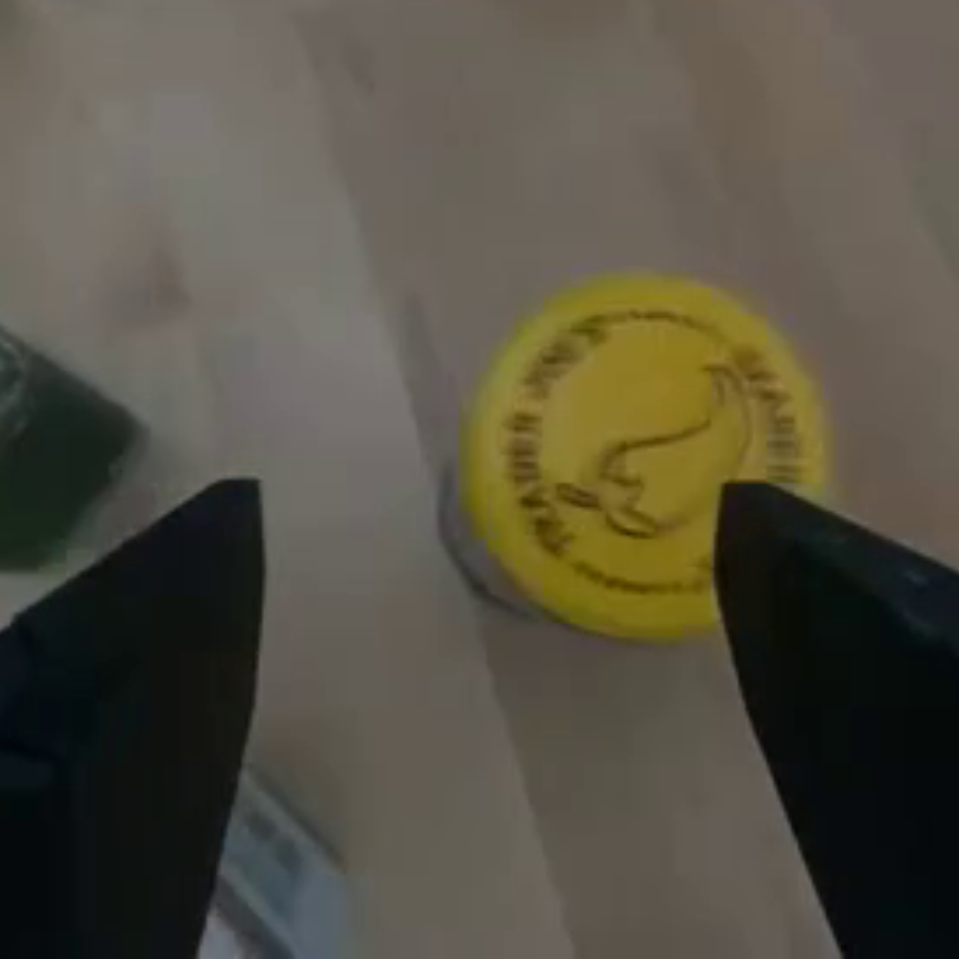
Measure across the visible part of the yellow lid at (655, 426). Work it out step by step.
Actual span ~ 5.0 cm
Endpoints: (516, 603), (748, 309)
Apparent span = sqrt((748 - 516)**2 + (603 - 309)**2) = 375 px
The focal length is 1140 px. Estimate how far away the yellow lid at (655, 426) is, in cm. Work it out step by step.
Distance from the camera = focal length * actual span / apparent span = 1140 * 5.0 / 375 = 15.2 cm
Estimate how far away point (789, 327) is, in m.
0.260
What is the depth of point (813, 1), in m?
0.277
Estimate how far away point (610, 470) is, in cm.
14.4
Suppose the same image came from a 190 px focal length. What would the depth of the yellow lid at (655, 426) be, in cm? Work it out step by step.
Distance from the camera = focal length * actual span / apparent span = 190 * 5.0 / 375 = 2.5 cm
